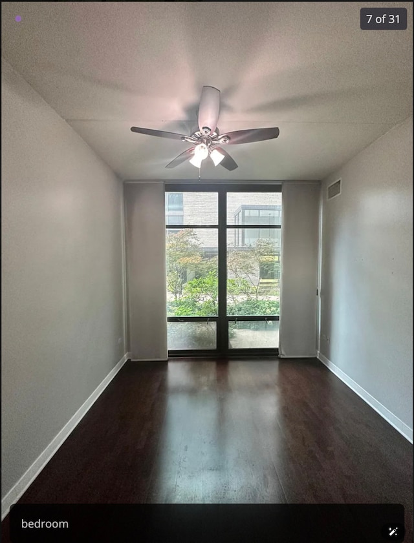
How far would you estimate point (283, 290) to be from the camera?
10.2 ft

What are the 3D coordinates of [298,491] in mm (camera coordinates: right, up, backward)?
(520, -1249, -1253)

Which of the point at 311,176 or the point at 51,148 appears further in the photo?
the point at 311,176

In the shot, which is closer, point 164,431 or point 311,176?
point 164,431

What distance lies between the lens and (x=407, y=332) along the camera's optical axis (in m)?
0.52

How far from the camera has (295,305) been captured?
3.13 metres

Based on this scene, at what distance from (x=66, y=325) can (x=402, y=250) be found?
2.03 m

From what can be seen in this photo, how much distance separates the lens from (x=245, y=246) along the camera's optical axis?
3.16 meters

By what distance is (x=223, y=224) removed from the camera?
3176 mm

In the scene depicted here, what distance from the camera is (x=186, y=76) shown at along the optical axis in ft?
4.17

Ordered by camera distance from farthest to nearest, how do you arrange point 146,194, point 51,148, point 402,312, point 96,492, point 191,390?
point 146,194 → point 191,390 → point 51,148 → point 96,492 → point 402,312

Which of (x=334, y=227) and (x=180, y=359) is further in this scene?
(x=180, y=359)

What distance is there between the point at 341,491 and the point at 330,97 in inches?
90.4

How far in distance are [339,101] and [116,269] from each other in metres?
2.65

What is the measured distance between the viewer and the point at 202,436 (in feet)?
5.57

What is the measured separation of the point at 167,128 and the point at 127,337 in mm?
2655

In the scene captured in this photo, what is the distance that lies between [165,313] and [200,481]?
2.02 m

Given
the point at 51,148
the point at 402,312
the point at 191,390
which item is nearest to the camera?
the point at 402,312

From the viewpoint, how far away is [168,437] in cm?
169

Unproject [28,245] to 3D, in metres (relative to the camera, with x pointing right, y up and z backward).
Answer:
(-1.07, 0.16, -1.33)

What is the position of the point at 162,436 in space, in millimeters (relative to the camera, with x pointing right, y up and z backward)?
(-341, -1274, -1697)

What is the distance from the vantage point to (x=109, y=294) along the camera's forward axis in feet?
8.52

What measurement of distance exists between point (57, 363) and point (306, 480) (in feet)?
5.95
